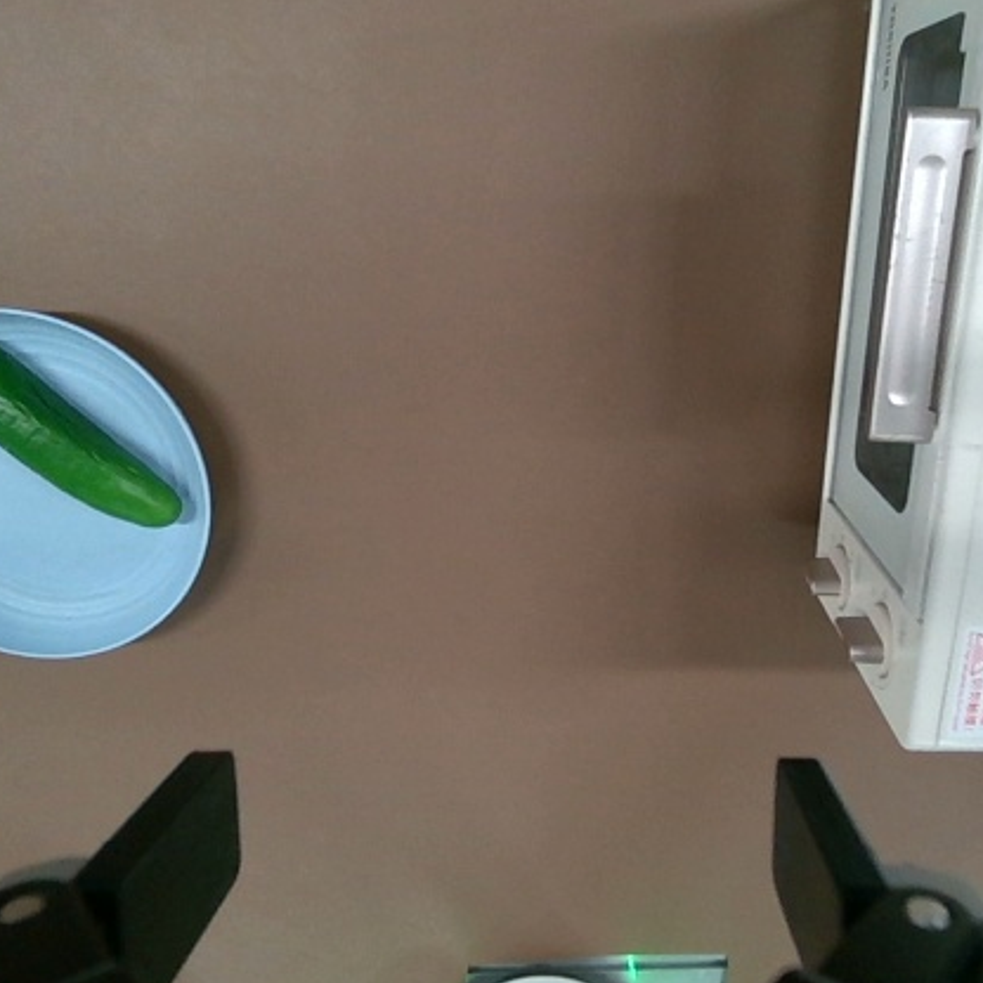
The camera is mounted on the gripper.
the silver bar handle seen at (x=939, y=135) offset from the jaw tips along pointing direction: 8 inches
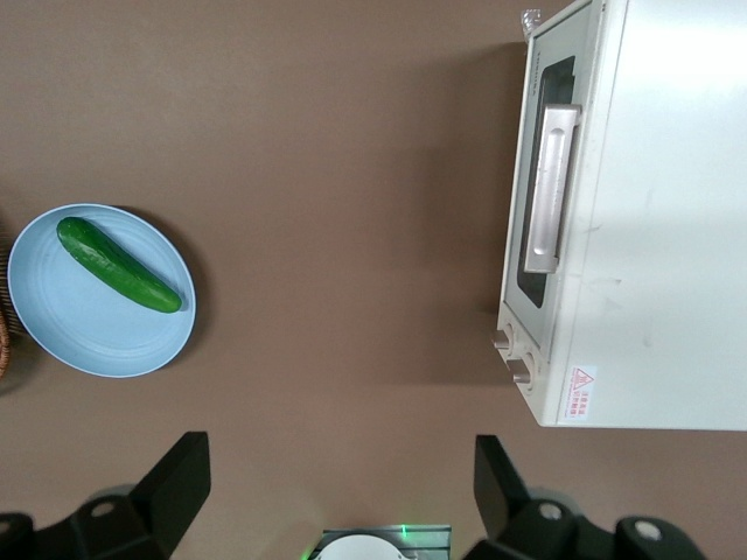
the silver bar handle seen at (x=562, y=119) offset from the jaw tips along pointing direction: 8 inches
